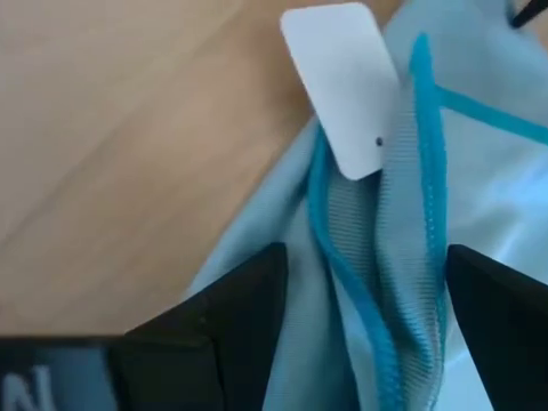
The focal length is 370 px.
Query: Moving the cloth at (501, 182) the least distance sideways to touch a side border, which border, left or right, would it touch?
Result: right
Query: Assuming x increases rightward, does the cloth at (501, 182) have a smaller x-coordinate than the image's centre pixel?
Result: no
